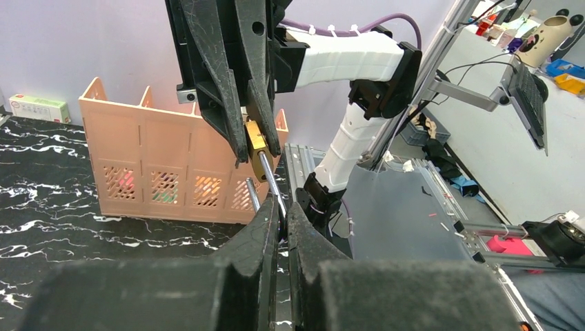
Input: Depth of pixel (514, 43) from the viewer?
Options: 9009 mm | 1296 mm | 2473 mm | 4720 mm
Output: 2473 mm
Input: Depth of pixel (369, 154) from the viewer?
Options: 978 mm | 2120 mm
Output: 978 mm
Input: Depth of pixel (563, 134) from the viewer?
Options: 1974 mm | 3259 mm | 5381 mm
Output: 1974 mm
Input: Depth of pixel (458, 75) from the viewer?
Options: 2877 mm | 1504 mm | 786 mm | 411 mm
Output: 2877 mm
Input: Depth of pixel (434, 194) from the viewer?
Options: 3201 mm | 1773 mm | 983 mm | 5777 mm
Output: 983 mm
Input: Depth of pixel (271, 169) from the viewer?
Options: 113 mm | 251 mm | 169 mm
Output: 169 mm
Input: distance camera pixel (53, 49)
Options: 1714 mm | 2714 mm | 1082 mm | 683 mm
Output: 683 mm
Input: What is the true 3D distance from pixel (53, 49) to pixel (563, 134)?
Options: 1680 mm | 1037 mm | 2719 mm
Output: 2719 mm
